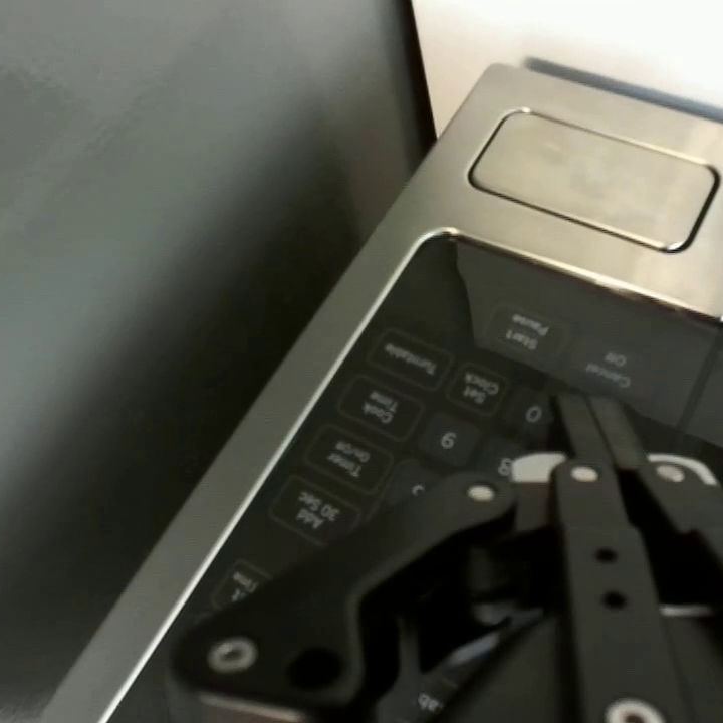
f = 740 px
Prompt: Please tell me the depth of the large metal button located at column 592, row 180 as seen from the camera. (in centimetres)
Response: 20.4

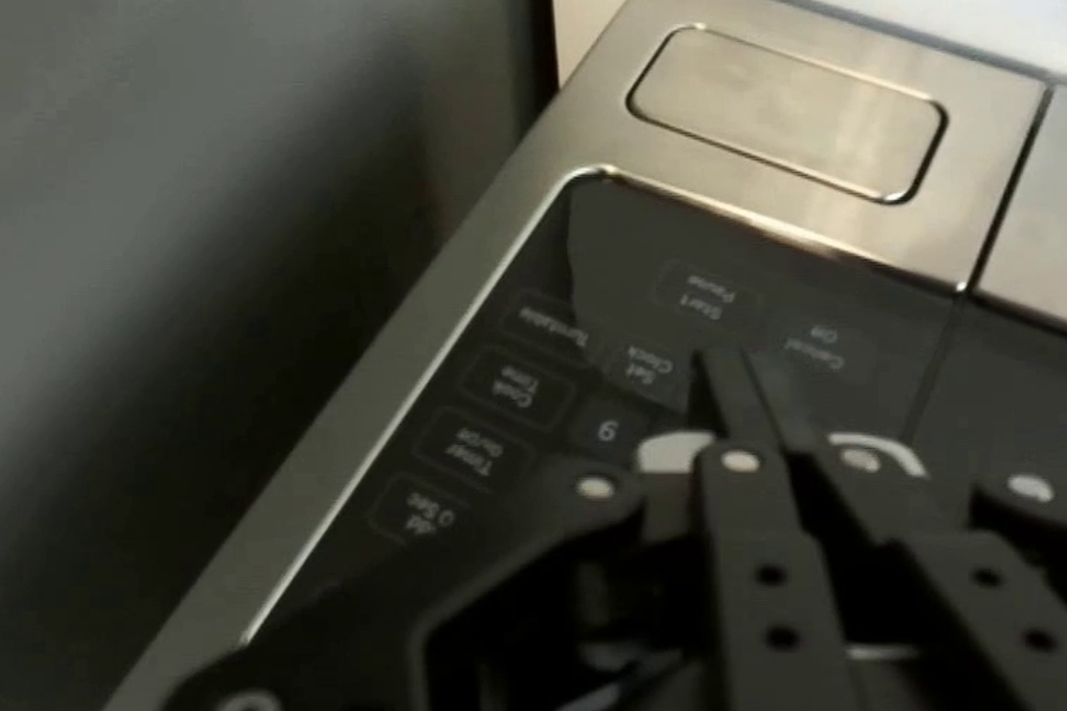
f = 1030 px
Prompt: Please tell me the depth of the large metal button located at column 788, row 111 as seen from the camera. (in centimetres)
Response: 22.4

